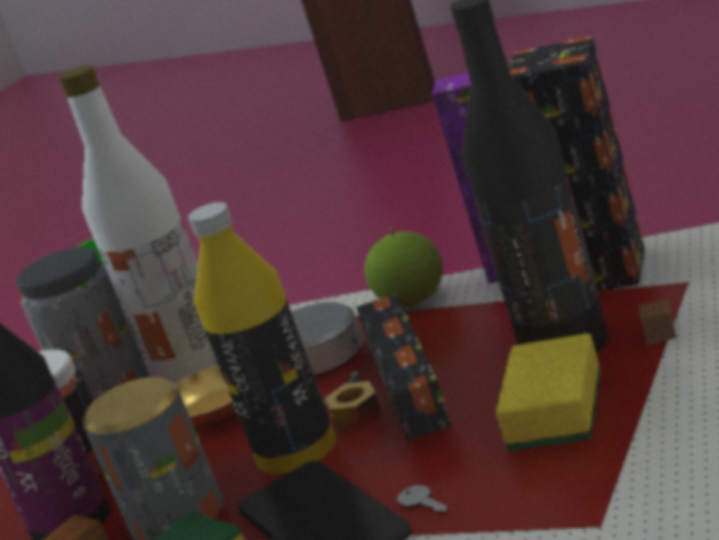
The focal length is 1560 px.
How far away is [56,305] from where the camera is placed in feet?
4.547

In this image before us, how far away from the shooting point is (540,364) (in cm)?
119.0

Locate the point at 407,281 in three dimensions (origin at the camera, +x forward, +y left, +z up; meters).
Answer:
(1.406, -0.043, -0.010)

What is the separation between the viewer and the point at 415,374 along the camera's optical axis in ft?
4.011

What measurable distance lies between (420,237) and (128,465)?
0.389 metres

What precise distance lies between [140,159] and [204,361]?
0.621 feet

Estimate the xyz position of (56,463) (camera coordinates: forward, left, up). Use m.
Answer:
(1.214, 0.231, -0.149)

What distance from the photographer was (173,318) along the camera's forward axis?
138.2 cm

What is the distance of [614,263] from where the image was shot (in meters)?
1.338

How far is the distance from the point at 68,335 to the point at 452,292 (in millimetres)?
348

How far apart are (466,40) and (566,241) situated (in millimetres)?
176

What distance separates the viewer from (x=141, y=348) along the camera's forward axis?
1411mm

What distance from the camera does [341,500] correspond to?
3.789 ft

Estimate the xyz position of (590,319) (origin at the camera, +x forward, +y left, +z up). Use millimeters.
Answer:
(1244, -185, -40)

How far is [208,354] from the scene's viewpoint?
140.6 centimetres

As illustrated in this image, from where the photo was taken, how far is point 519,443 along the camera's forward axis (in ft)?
3.790
